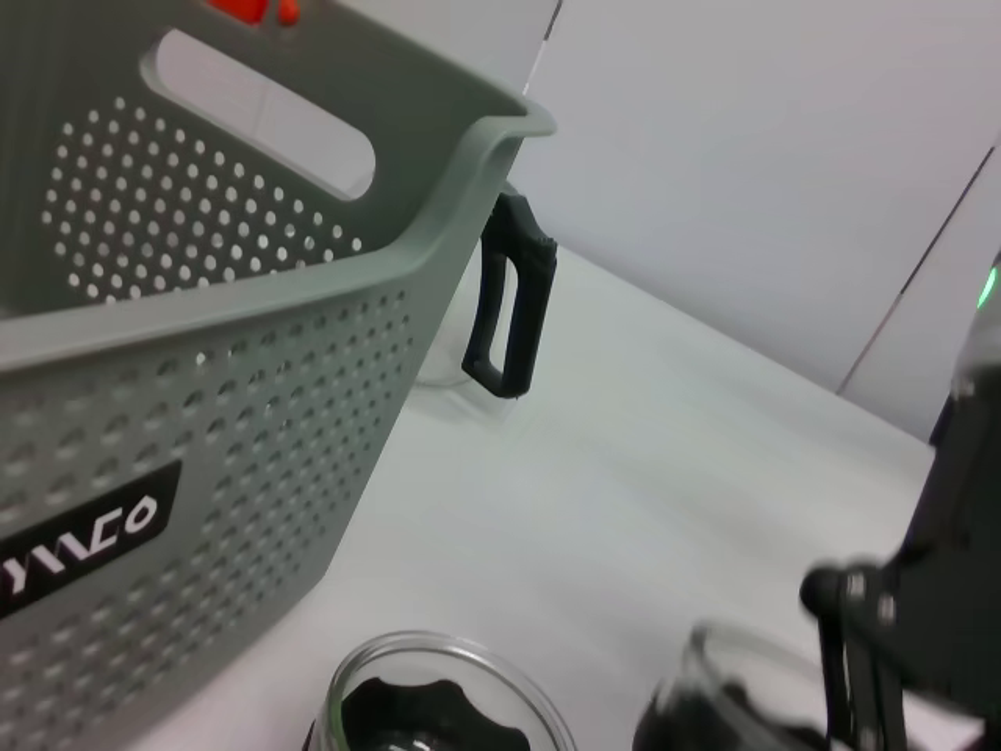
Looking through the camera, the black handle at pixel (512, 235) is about 19.5 in away.
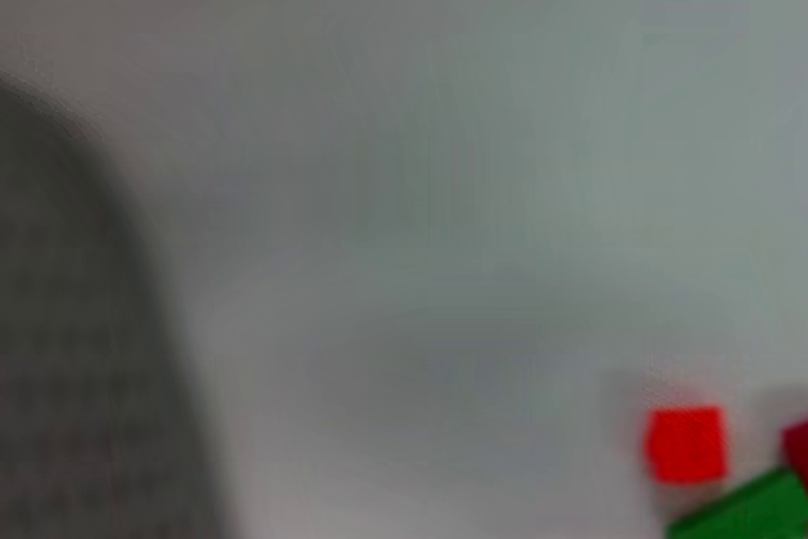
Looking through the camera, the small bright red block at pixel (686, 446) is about 8.7 in away.
